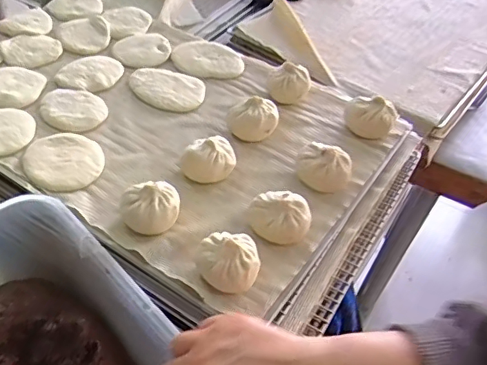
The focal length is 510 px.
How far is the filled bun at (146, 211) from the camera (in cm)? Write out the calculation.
Edges: (119, 208), (179, 208)
Real size ~ 6.2 cm
Size in the image = 179 - 119 = 60 px
Distance from the camera = focal length * real size / size in the image = 510 * 6.2 / 60 = 52.7 cm
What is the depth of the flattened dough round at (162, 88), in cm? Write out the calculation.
Edges: (128, 81), (204, 99)
Real size ~ 10.8 cm
Size in the image = sqrt((204 - 128)**2 + (99 - 81)**2) = 78 px
Distance from the camera = focal length * real size / size in the image = 510 * 10.8 / 78 = 70.6 cm
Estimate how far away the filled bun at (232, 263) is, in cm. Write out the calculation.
Edges: (195, 263), (260, 263)
Real size ~ 6.1 cm
Size in the image = 260 - 195 = 65 px
Distance from the camera = focal length * real size / size in the image = 510 * 6.1 / 65 = 47.9 cm
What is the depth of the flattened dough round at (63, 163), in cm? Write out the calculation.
Edges: (21, 162), (105, 162)
Real size ~ 9.7 cm
Size in the image = 105 - 21 = 84 px
Distance from the camera = focal length * real size / size in the image = 510 * 9.7 / 84 = 58.9 cm
